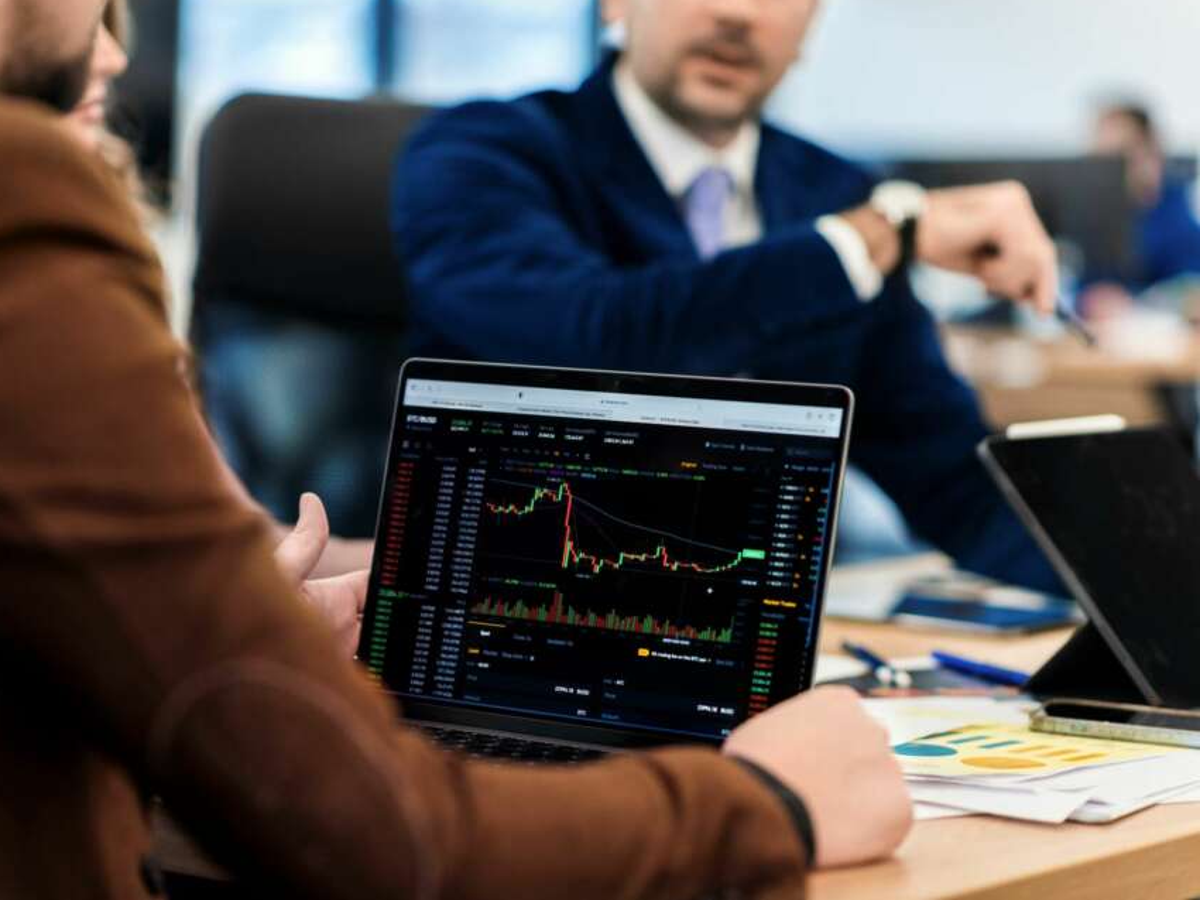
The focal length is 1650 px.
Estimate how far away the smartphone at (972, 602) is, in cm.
153.0
